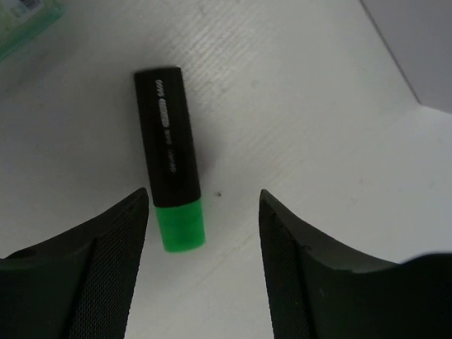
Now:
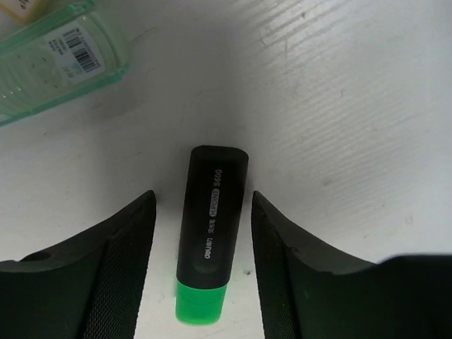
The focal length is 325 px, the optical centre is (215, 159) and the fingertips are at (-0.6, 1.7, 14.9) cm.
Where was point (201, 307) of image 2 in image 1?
[184, 230]
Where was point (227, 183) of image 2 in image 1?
[169, 92]
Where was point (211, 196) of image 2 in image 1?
[159, 106]
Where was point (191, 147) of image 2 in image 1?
[131, 72]
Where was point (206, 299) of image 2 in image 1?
[186, 218]
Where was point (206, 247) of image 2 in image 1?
[170, 160]
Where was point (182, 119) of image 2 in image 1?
[118, 49]
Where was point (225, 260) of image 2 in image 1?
[189, 170]
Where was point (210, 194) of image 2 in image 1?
[158, 105]
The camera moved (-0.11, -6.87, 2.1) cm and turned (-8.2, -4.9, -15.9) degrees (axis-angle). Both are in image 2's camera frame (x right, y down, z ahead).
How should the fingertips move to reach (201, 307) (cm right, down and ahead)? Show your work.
In image 1: (184, 230)
Lens distortion: small
Corrected for the turn = (184, 230) rotated by (8.2, 4.9, 15.9) degrees = (200, 176)
Shift in y = 176 - 307 = -131 px
Pixels from centre = 176 - 159 = 17 px
Depth = (focal length * move down - pixels from centre * move ahead) / shift = (325 * (-6.87) - 17 * 2.1) / (-131) = (-2232.75 - 35.7) / (-131) = -2268.45 / (-131) = 17.3 cm
Right of the camera = (x - centre x) * depth / focal length = (201 - 215) * 17.3 / 325 = -0.7 cm
Down from the camera = (y - centre y) * depth / focal length = (307 - 159) * 17.3 / 325 = 7.9 cm
From the fingertips = (right, down, depth) - fingertips = (-0.7, 7.9, 17.3) - (-0.6, 1.7, 14.9) = (-0.1, 6.2, 2.4) cm
Between the fingers? no
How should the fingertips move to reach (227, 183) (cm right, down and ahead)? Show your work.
In image 1: (169, 92)
Lens distortion: small
Corrected for the turn = (169, 92) rotated by (8.2, 4.9, 15.9) degrees = (223, 36)
Shift in y = 36 - 183 = -147 px
Pixels from centre = 36 - 159 = -123 px
Depth = (focal length * move down - pixels from centre * move ahead) / shift = (325 * (-6.87) - (-123) * 2.1) / (-147) = (-2232.75 - (-258.3)) / (-147) = -1974.45 / (-147) = 13.4 cm
Right of the camera = (x - centre x) * depth / focal length = (227 - 215) * 13.4 / 325 = 0.5 cm
Down from the camera = (y - centre y) * depth / focal length = (183 - 159) * 13.4 / 325 = 1.0 cm
From the fingertips = (right, down, depth) - fingertips = (0.5, 1.0, 13.4) - (-0.6, 1.7, 14.9) = (1.1, -0.7, -1.5) cm
Between the fingers? maybe
